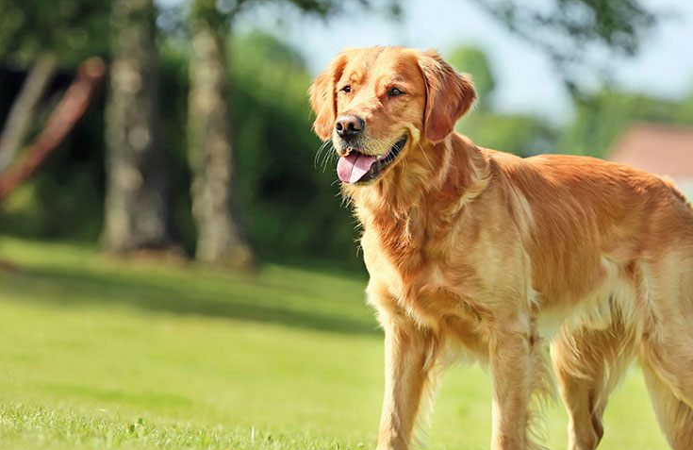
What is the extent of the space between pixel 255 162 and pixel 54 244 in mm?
4541

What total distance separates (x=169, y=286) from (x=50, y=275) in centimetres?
182

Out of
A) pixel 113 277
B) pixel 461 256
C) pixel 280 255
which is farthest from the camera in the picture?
pixel 280 255

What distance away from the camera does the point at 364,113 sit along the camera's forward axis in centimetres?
601

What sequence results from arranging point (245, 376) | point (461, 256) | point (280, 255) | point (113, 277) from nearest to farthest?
point (461, 256)
point (245, 376)
point (113, 277)
point (280, 255)

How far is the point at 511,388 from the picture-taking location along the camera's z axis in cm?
615

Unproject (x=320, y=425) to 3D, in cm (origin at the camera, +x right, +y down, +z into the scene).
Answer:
(-21, 156, 911)

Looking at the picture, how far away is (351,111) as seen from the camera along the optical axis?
6.01 m

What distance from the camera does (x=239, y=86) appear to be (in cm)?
2532

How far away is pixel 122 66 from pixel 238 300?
511 centimetres

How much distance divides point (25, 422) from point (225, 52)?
16.4 m

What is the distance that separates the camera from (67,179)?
24.7 metres

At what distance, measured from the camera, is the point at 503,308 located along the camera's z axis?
6138 millimetres

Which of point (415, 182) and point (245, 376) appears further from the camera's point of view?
point (245, 376)

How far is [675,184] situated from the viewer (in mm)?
7443

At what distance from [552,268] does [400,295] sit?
983 mm

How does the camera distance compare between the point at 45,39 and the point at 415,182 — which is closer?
the point at 415,182

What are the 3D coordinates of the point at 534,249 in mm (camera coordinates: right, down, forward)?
(1053, 138, 6495)

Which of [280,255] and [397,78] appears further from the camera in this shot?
[280,255]

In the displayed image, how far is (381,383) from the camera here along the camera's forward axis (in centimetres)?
1289

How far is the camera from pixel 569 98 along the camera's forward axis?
73.9ft

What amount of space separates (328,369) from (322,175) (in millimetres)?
12445

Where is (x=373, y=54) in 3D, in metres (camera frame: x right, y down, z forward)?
(0.15, -0.94, 6.39)
